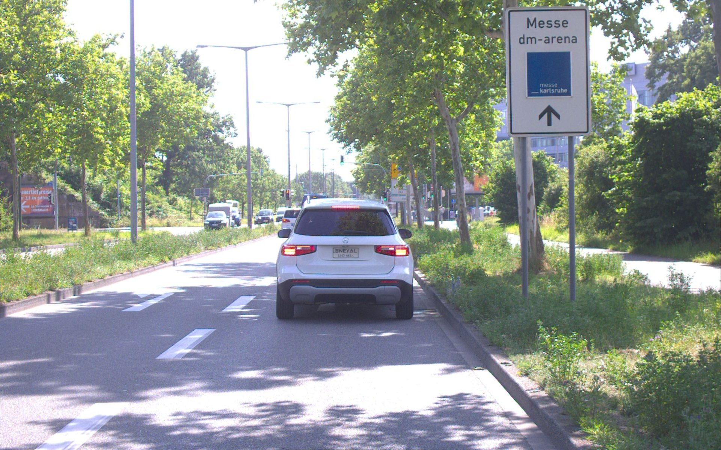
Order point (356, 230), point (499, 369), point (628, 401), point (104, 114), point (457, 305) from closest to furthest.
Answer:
point (628, 401) < point (499, 369) < point (356, 230) < point (457, 305) < point (104, 114)

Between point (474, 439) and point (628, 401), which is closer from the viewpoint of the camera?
point (474, 439)

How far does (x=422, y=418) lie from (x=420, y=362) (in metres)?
3.36

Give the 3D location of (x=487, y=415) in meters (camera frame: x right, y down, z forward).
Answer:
(0.94, 1.40, 9.30)

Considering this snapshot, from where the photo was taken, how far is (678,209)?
4057 centimetres

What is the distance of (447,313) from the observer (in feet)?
61.9

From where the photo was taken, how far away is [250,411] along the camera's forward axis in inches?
373

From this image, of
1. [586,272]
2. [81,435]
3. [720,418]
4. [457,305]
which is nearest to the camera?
[720,418]

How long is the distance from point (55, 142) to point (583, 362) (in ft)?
172

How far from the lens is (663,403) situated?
769 centimetres

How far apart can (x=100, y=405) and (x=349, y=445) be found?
253 cm

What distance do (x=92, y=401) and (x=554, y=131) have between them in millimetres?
8786

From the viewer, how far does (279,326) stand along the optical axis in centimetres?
1637

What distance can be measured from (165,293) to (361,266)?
7.33m

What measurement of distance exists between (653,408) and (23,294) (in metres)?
12.8

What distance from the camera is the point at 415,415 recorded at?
9.32 metres

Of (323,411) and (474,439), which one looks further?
(323,411)

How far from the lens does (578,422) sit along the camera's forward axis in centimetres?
823

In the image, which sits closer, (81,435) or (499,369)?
(81,435)

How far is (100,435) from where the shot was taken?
28.0 ft

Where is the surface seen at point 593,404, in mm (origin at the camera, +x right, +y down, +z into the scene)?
(1595, 1235, 8702)

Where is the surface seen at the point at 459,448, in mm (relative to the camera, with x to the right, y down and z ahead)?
(626, 1397, 7917)

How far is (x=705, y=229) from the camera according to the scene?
3921cm
